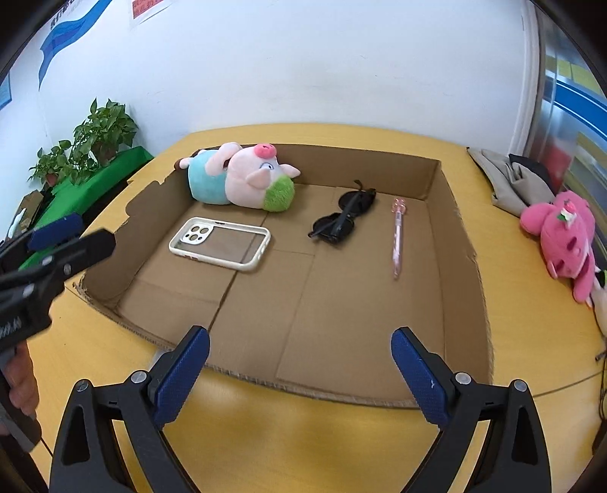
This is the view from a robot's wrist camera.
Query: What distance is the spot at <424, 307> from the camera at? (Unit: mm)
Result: 237 millimetres
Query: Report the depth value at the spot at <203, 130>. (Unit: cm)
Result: 80.9 centimetres
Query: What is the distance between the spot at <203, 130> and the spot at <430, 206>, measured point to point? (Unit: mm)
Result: 909 millimetres
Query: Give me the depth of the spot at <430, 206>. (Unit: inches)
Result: 13.3 inches
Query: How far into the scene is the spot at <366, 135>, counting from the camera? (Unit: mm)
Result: 611 millimetres
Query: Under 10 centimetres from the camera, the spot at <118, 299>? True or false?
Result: false
